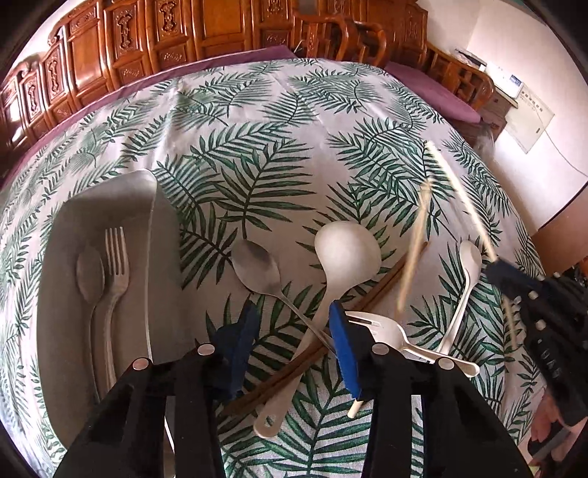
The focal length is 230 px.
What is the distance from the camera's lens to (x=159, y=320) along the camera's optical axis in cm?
10.2

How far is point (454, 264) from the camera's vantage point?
17.7 cm

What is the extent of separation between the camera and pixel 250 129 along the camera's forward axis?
0.24 meters

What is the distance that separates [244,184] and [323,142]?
106mm

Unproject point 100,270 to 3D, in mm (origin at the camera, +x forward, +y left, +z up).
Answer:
(138, 163, -17)

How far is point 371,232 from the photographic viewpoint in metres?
0.19

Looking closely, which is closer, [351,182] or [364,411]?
[364,411]

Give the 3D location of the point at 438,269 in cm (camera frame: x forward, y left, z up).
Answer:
(17.5, -13.1, -1.8)

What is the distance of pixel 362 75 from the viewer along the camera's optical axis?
0.37 meters

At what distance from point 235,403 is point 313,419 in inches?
2.09

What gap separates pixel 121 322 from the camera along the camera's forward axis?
133 mm

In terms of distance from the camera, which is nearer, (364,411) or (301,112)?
(364,411)

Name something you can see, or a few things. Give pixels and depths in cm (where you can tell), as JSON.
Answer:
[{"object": "grey tray", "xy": [65, 330]}, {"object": "white ladle", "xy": [346, 253], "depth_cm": 15.0}, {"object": "leaf-print tablecloth", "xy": [257, 154], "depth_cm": 21.7}, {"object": "fork", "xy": [115, 264], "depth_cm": 14.8}, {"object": "metal spoon", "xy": [257, 267], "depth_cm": 16.5}]

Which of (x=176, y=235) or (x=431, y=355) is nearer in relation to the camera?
(x=431, y=355)

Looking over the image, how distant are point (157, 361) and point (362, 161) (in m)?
0.25

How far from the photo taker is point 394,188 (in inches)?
8.39

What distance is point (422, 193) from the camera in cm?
21.5

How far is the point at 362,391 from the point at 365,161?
22.8 centimetres
